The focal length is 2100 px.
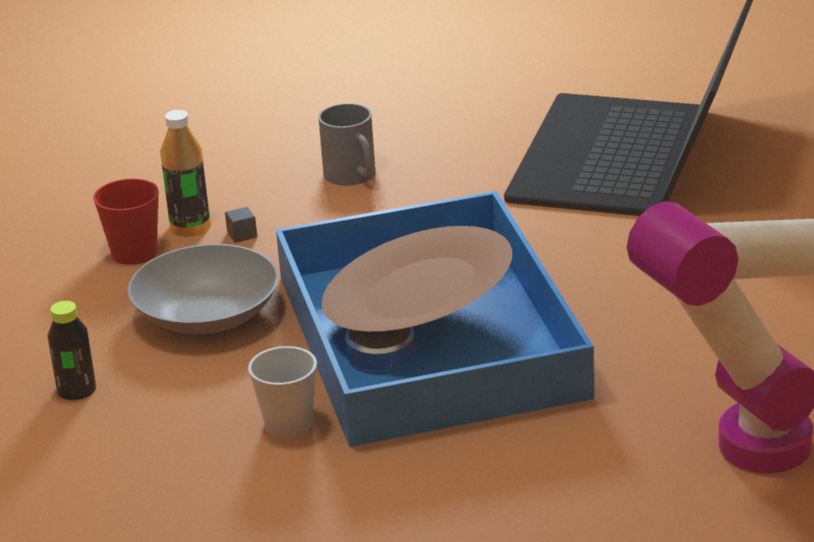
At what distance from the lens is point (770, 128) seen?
3059 millimetres

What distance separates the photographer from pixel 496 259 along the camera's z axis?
8.566 feet

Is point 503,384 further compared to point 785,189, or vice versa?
point 785,189

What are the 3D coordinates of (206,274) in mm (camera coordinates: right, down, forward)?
(-264, 5, 2757)

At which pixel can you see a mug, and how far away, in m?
(347,144), 2.946 m

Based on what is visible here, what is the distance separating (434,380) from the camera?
7.942 ft

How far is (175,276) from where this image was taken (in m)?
2.75

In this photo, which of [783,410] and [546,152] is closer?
[783,410]

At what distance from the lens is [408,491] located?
2.36 meters

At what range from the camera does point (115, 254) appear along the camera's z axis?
9.258 ft

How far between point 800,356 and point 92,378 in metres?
0.86

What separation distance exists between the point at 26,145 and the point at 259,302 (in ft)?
2.24

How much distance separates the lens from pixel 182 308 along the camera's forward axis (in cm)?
271.2

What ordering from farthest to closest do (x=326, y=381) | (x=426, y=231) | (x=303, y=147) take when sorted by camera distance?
1. (x=303, y=147)
2. (x=426, y=231)
3. (x=326, y=381)

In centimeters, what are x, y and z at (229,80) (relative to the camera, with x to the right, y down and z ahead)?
(-27.9, -29.9, 329.7)

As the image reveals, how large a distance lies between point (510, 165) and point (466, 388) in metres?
0.64

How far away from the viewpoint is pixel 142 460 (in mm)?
2437

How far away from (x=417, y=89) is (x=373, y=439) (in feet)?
3.04

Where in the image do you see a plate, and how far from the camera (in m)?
(416, 279), 2.650 m
